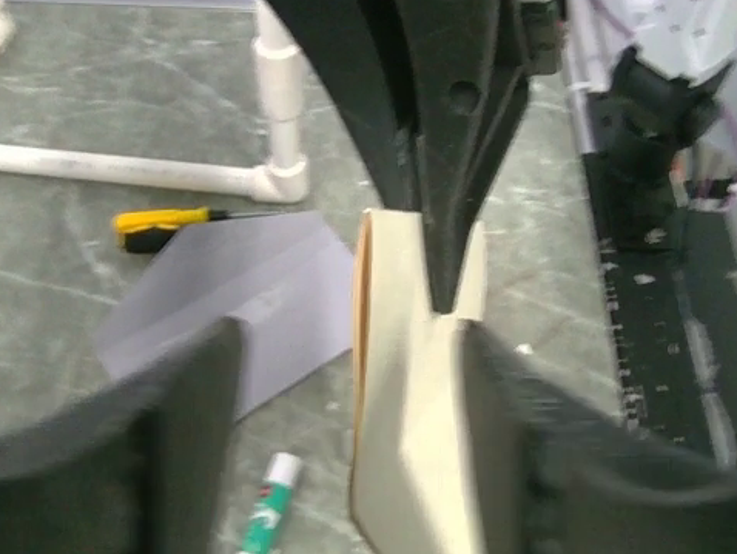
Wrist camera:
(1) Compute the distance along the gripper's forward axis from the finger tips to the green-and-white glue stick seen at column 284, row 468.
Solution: 3.7 inches
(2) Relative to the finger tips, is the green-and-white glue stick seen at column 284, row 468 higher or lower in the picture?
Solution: lower
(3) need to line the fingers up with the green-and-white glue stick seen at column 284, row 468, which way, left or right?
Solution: left
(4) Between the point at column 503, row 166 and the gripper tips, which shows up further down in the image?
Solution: the gripper tips
